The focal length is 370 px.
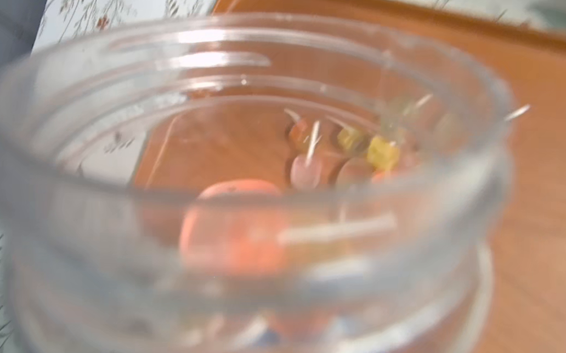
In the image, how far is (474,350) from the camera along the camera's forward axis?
0.226 m

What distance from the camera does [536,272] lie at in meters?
0.229

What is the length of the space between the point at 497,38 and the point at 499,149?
0.237ft

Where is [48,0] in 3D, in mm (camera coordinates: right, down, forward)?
(-253, -178, 357)

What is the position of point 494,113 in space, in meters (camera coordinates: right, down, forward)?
(0.131, -0.039, 0.247)

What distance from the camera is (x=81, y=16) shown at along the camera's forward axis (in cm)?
34.3

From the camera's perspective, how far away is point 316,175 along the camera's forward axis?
260mm

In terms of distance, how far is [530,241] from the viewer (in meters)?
0.232

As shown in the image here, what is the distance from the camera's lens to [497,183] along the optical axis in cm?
24.1

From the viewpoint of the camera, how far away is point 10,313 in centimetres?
29.1

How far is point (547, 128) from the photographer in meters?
0.242

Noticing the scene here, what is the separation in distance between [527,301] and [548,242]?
3.4cm

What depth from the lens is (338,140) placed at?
26.3 cm

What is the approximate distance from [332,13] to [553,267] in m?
0.207

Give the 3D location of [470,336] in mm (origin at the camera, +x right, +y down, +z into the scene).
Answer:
(102, 82, 227)
